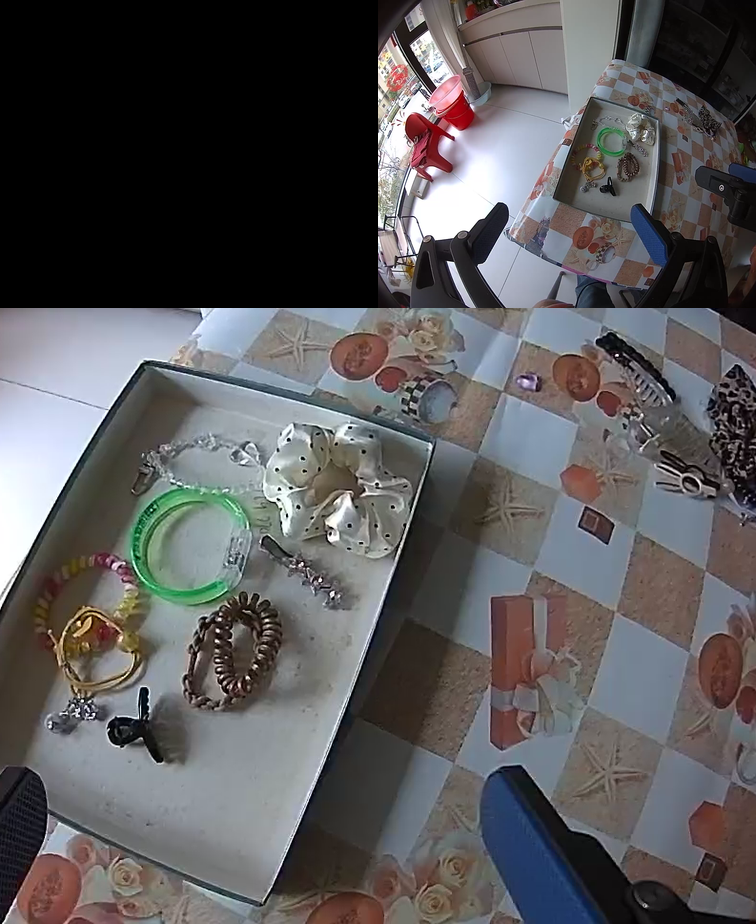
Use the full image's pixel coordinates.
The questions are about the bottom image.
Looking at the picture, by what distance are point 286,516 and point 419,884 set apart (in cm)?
23.1

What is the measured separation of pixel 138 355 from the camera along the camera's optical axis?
3.564ft

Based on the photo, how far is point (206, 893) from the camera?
0.30 meters

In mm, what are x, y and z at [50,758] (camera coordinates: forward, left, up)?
(306, 194, -88)

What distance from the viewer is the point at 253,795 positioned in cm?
31.5

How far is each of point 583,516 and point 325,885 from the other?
29.2cm

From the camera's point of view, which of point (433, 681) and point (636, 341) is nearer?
point (433, 681)

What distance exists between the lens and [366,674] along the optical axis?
347mm

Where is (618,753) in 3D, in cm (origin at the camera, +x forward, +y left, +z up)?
(34.2, -15.4, -8.4)

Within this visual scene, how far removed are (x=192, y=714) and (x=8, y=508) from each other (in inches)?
36.86

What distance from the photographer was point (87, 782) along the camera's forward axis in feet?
1.00

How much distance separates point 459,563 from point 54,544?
10.26 inches

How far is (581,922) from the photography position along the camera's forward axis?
0.262 ft

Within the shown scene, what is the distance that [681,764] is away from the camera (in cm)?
34.3

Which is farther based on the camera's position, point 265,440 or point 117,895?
point 265,440

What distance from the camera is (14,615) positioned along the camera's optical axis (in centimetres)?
31.0

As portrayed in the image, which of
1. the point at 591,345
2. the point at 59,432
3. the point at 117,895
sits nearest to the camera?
the point at 117,895
